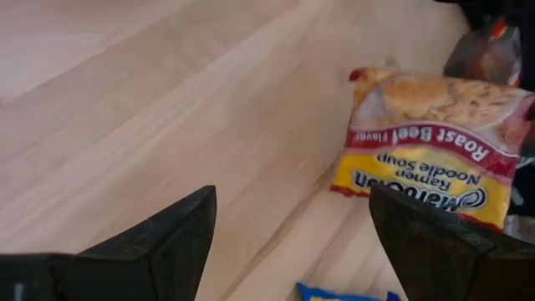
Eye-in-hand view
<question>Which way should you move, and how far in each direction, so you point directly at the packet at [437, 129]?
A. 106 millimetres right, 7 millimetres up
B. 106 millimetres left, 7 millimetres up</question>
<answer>A</answer>
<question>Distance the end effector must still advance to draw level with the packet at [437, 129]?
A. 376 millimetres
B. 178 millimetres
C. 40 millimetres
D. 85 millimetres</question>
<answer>D</answer>
